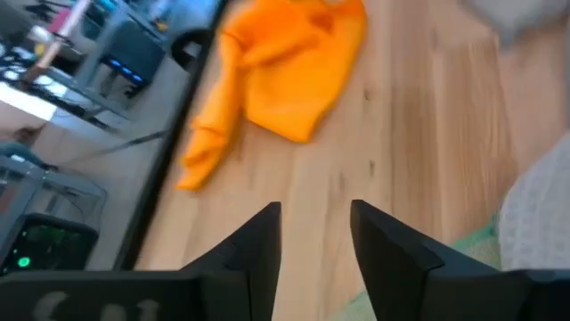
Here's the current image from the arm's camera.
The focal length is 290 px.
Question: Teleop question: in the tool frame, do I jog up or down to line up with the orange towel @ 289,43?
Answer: Move up.

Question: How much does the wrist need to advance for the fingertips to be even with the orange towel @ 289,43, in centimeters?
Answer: Roughly 26.7 cm ahead of the tips.

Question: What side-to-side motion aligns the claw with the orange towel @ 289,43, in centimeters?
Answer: From here, 0.9 cm to the left.

